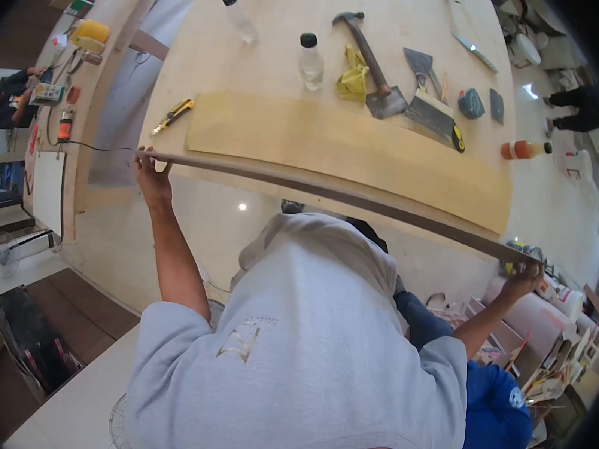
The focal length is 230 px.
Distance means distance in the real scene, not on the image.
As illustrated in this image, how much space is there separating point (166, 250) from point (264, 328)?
0.887 ft

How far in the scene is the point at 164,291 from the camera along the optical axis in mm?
358

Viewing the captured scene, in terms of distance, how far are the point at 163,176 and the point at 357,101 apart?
20.87 inches

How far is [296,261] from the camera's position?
294 millimetres

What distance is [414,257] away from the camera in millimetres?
1364

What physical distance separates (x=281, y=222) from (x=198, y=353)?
1.142 ft

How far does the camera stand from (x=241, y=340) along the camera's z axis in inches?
8.72

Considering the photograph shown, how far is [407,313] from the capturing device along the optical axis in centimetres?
103.8

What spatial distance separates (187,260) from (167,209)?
0.450 ft

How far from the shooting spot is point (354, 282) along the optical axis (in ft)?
1.080

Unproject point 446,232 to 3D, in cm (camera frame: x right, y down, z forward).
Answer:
(34.9, 1.5, 46.4)

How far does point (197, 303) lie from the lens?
1.188ft

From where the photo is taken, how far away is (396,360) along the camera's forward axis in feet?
0.725

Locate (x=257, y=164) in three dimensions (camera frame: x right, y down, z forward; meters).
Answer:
(-0.102, -0.149, 0.547)

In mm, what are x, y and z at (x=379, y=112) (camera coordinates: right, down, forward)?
(207, -289, 515)

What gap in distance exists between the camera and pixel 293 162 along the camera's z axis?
1.763 ft
